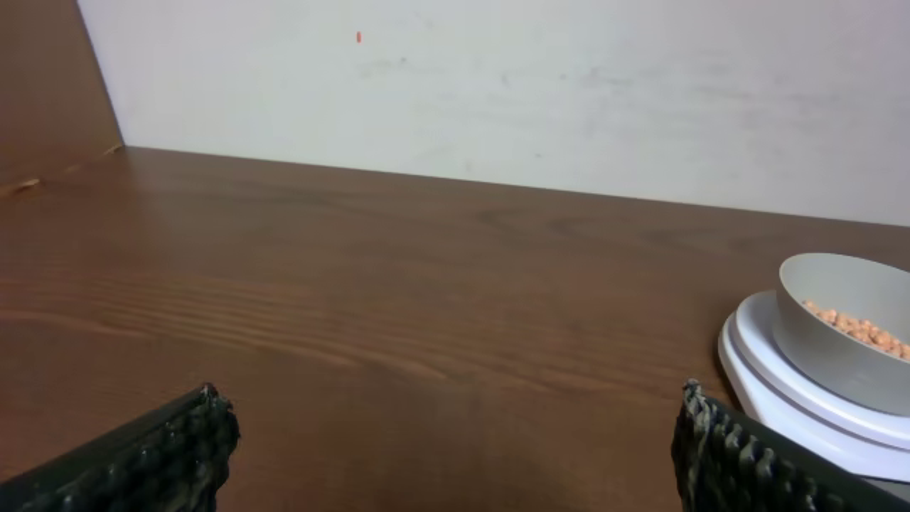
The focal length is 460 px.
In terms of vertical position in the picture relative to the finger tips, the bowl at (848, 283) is further up.
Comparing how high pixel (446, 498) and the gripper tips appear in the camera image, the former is lower.
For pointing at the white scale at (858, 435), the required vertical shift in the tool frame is down.
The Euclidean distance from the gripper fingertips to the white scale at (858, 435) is 29 centimeters.
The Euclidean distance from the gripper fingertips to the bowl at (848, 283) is 36 centimeters.
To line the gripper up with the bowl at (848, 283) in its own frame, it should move 28 centimeters right and 9 centimeters down.
